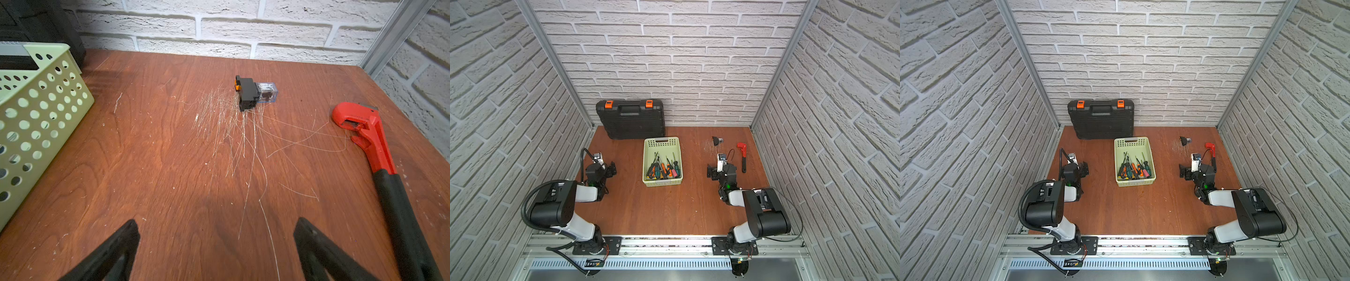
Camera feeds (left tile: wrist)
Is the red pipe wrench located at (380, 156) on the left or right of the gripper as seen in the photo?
I'm going with right.
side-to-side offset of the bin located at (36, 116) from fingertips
Should be 20.5 cm to the left.
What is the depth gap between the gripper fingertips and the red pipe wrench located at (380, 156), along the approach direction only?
10.3 cm in the pointing direction.
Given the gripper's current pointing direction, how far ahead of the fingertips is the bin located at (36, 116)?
Approx. 11.3 cm.
